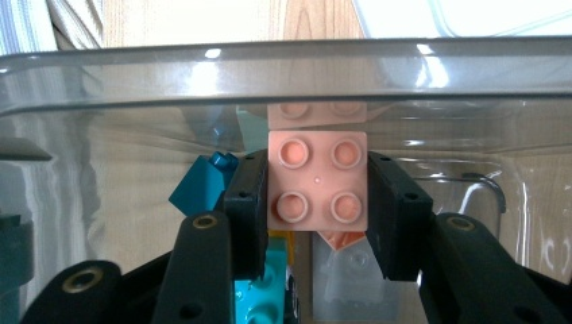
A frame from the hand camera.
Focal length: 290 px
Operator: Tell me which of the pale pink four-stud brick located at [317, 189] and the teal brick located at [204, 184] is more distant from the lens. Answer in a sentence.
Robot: In terms of distance to the camera, between the pale pink four-stud brick located at [317, 189] and the teal brick located at [204, 184] the larger belongs to the teal brick.
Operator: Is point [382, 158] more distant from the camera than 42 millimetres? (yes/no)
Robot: yes
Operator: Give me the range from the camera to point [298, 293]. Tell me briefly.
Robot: Looking through the camera, point [298, 293] is about 17.8 centimetres away.
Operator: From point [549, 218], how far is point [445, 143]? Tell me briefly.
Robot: Point [549, 218] and point [445, 143] are 7.6 centimetres apart.
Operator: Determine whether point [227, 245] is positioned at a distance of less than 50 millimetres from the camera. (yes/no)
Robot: no
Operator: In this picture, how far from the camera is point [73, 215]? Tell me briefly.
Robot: Point [73, 215] is at a depth of 18.8 centimetres.
